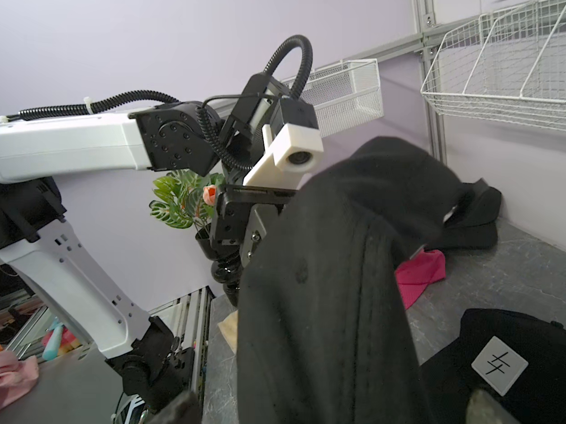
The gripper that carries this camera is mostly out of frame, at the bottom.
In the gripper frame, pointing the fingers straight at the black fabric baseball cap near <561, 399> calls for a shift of 10 inches right and 8 inches down.
